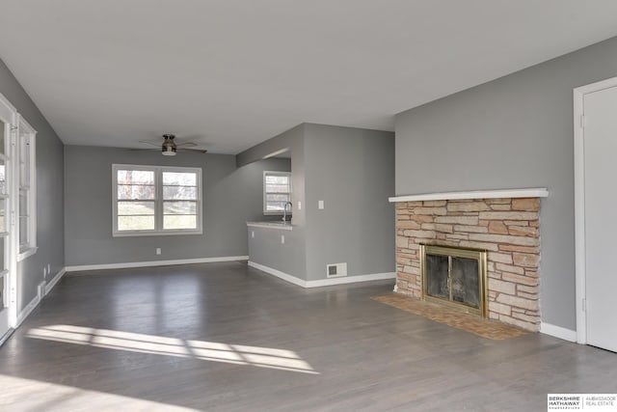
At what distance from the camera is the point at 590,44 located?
3217 mm

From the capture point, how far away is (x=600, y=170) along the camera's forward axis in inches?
125

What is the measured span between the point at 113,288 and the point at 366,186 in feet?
13.7

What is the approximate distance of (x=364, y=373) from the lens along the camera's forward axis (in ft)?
9.00

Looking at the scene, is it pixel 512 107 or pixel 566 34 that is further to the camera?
pixel 512 107

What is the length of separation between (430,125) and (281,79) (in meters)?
2.00

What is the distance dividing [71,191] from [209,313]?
5121 millimetres

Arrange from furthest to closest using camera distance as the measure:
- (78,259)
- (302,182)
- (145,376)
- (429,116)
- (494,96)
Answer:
(78,259), (302,182), (429,116), (494,96), (145,376)

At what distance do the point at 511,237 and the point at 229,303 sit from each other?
3.24 metres

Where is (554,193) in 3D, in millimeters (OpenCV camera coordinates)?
(2180, -111, 3504)

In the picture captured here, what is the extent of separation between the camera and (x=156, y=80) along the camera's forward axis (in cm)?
397

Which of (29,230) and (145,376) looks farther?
(29,230)

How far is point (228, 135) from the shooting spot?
6879mm

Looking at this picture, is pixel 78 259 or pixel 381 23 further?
pixel 78 259

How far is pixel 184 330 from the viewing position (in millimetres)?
3807

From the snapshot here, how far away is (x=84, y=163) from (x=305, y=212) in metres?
4.97

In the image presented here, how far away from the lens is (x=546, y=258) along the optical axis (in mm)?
3582

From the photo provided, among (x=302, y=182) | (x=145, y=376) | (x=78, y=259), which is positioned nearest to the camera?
(x=145, y=376)

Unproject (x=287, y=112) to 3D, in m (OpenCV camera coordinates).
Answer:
(-0.28, -1.25, 5.29)

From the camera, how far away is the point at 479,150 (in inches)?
166

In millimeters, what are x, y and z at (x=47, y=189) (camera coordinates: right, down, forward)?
(-3816, -240, 5793)

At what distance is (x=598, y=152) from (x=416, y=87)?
1808mm

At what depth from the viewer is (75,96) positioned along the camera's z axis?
4.48m
